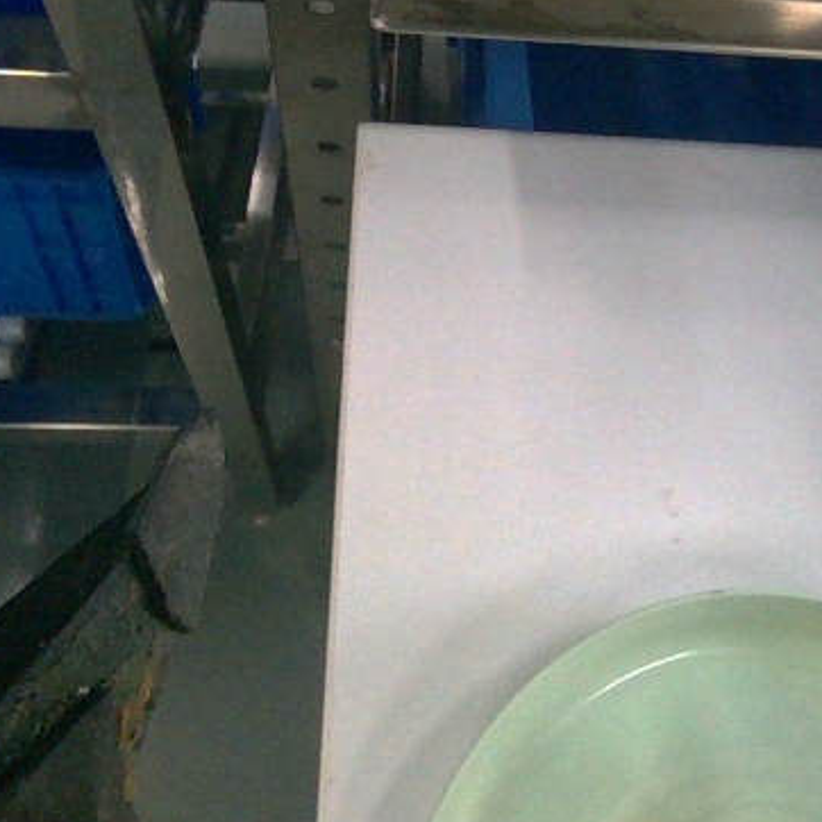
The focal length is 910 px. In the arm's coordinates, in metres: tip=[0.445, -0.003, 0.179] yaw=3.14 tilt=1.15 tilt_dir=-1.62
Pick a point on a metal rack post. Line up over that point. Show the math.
Metal rack post: at (300, 80)
Going straight down, the gripper lands at: (491, 734)
Offset right in the image ~ -0.084 m
Offset up in the image ~ 0.313 m
Image right, in the arm's axes = (cos(yaw), sin(yaw)) = (cos(3.14), sin(3.14)) = (-1.000, 0.002)
Image up, in the arm's axes = (-sin(yaw), cos(yaw)) = (-0.002, -1.000)
Move = offset right * image right + offset up * image up = -0.084 * (-1.000, 0.002) + 0.313 * (-0.002, -1.000) = (0.083, -0.313) m
New position = tip + move = (0.445, -0.003) + (0.083, -0.313) = (0.528, -0.316) m
Distance to move = sqrt(0.083**2 + (-0.313)**2) = 0.324 m
Lined up already (within 0.02 m)? 0.324 >= 0.02, so no
